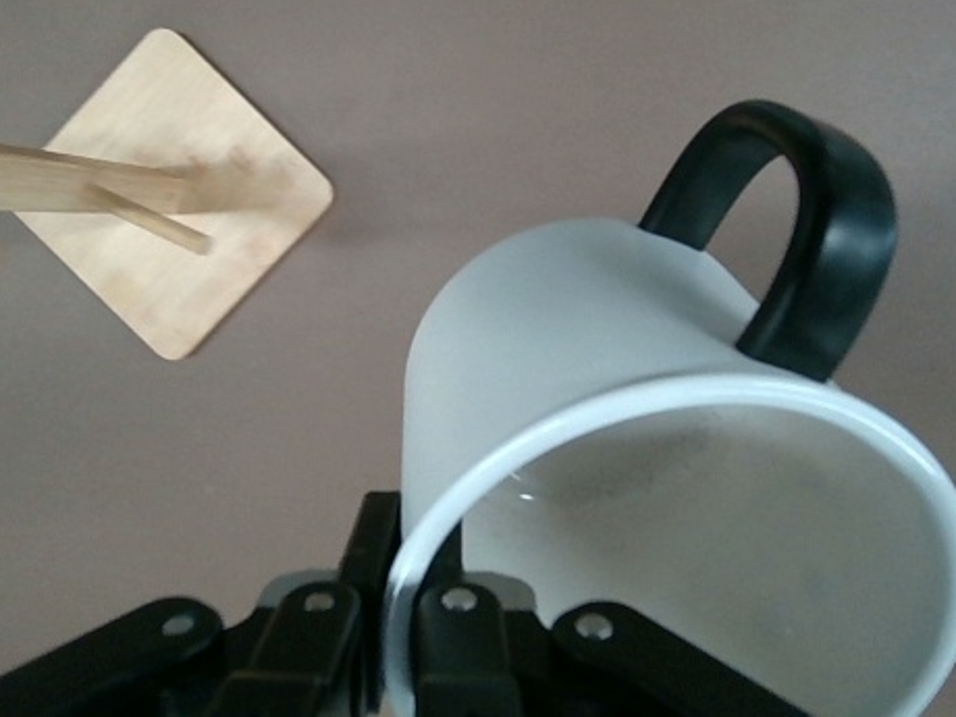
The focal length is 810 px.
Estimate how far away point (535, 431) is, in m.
0.115
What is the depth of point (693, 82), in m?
0.514
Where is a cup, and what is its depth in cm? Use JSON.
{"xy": [672, 497], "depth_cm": 20.9}
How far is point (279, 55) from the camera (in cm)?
52.3
